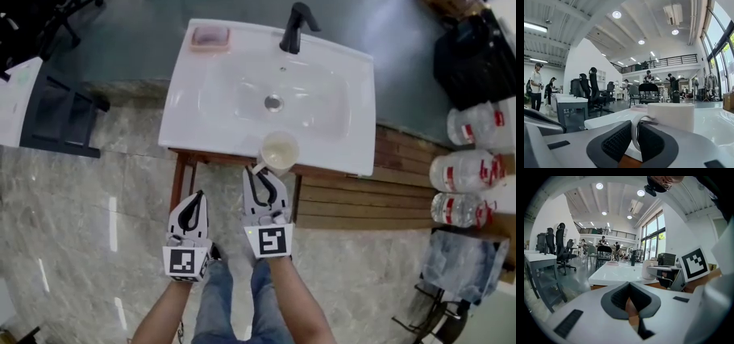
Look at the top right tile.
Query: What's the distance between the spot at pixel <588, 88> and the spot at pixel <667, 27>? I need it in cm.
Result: ~639.7cm
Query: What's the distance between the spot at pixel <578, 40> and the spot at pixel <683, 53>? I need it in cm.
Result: ~664.5cm
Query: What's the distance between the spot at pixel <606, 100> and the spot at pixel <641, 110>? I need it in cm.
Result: ~130.3cm
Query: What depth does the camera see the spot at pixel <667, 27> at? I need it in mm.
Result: ~4180mm
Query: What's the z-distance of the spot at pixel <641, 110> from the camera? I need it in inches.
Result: ~15.8in
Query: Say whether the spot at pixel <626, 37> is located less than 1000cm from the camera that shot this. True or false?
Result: true
